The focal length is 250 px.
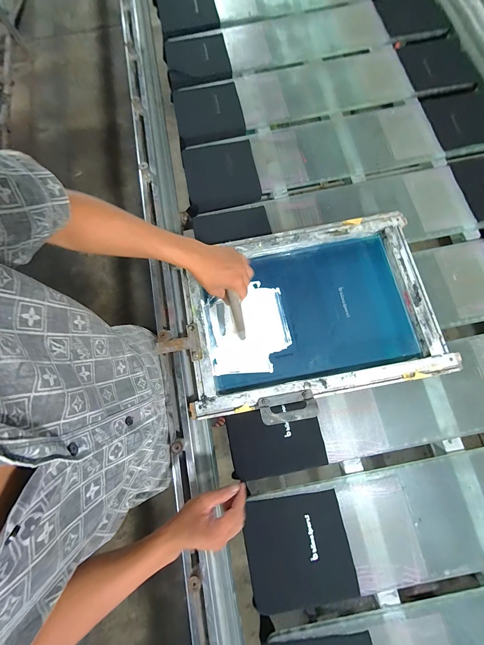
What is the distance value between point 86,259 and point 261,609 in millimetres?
1660

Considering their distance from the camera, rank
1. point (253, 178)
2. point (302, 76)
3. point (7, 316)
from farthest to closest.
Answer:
point (302, 76), point (253, 178), point (7, 316)

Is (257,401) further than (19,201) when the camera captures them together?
Yes

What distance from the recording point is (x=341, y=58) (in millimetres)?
787

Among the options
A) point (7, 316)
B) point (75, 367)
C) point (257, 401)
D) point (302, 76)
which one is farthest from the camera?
point (302, 76)

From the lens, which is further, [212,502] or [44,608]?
[212,502]

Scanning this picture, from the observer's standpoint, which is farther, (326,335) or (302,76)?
(302,76)

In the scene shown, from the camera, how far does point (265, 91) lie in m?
0.767

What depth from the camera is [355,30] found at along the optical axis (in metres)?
0.794

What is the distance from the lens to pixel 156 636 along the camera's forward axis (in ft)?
3.385

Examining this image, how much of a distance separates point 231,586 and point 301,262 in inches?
27.72

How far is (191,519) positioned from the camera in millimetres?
397

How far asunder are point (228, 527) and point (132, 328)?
17.13 inches

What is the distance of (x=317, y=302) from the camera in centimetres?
60.3

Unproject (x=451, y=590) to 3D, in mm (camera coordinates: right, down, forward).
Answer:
(411, 528, 484)

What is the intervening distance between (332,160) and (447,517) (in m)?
0.893

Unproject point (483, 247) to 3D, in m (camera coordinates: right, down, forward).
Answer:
(0.604, -0.187, 0.617)

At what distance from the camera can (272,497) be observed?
510 millimetres

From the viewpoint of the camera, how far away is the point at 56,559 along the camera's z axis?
0.221 meters

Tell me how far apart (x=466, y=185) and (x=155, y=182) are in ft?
2.862

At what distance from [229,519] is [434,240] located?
0.806 meters

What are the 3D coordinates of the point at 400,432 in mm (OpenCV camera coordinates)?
(344, 240, 535)

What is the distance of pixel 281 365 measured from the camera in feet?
1.859
